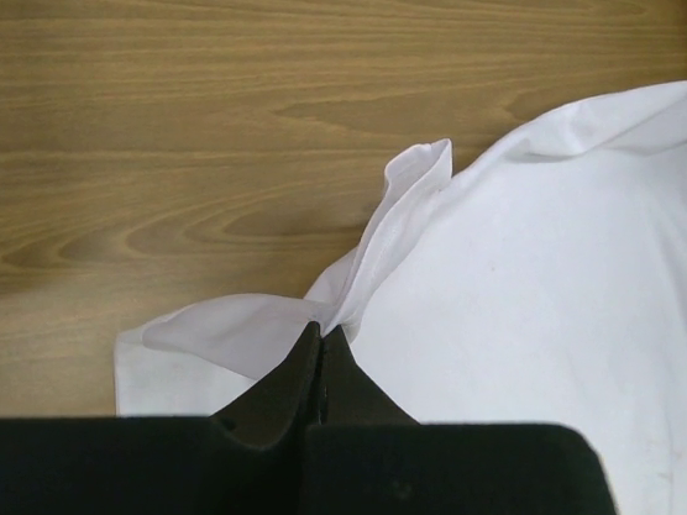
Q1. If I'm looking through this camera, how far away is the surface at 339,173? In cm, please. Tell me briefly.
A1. The distance between the lens and the surface at 339,173 is 33.6 centimeters.

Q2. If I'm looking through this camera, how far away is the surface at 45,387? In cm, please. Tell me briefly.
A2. The distance between the lens and the surface at 45,387 is 25.7 centimeters.

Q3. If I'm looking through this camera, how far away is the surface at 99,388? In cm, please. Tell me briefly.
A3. The distance between the lens and the surface at 99,388 is 26.5 centimeters.

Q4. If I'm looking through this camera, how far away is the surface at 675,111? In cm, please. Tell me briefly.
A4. The distance between the lens and the surface at 675,111 is 39.3 centimeters.

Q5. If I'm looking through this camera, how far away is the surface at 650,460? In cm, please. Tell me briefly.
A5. The distance between the lens and the surface at 650,460 is 37.4 centimeters.

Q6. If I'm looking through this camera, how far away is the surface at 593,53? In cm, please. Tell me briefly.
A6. The distance between the lens and the surface at 593,53 is 43.9 centimeters.

